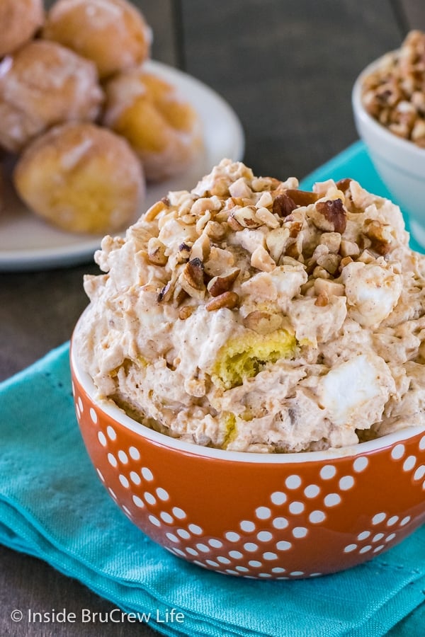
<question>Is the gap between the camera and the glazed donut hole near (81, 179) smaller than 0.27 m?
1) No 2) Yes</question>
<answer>1)</answer>
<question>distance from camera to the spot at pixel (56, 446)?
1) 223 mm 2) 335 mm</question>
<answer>2)</answer>
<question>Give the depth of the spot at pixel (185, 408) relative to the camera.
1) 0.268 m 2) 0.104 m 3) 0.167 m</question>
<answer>1)</answer>
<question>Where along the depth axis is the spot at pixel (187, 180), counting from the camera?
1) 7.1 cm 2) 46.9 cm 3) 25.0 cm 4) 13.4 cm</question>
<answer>2)</answer>
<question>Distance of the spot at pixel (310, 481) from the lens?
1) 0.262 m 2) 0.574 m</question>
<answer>1)</answer>
